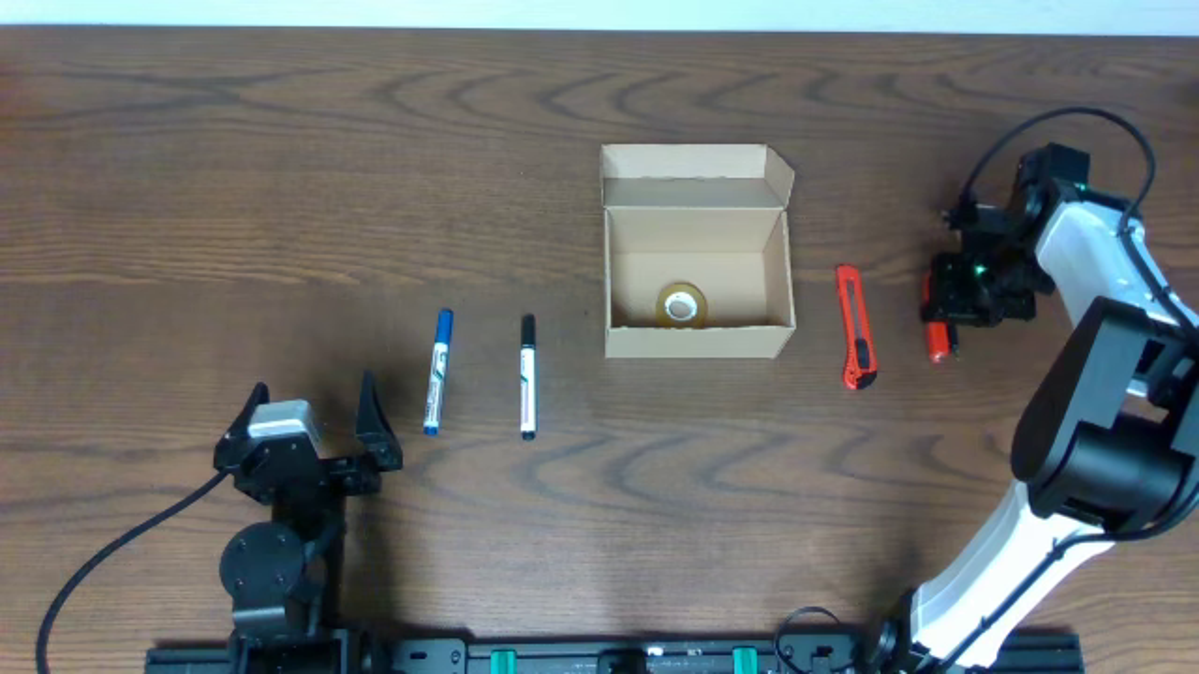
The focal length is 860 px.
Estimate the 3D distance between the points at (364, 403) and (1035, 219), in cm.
57.2
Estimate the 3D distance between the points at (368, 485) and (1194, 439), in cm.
58.9
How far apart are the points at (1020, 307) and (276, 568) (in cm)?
72.0
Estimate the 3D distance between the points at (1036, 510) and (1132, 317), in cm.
13.3
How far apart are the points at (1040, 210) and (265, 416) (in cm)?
67.4
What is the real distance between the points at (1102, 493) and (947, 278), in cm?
37.1
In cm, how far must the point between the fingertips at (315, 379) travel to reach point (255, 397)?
5.1
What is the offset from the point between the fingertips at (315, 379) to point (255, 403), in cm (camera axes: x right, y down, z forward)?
-4.3, 2.0, -2.3
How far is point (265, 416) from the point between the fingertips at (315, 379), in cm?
5.4
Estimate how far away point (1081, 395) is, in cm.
51.0
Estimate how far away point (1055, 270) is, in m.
0.654
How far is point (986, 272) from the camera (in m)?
0.805
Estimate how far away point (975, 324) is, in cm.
86.9
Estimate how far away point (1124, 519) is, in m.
0.530
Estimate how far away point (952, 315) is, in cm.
85.0
